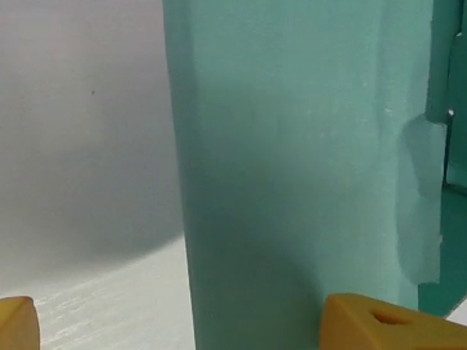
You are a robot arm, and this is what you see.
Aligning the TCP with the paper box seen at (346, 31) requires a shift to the right.
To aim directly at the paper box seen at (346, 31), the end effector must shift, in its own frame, up.
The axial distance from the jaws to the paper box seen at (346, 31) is 0.014 meters.
